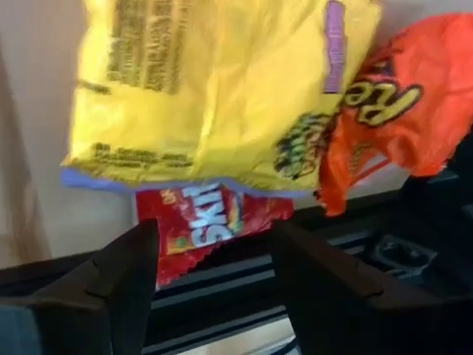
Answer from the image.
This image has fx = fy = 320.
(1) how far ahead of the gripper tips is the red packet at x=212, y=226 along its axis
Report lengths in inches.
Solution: 0.3 in.
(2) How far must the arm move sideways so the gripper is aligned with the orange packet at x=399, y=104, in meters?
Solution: 0.051 m right.
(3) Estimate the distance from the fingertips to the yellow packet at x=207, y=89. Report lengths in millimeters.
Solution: 53 mm.
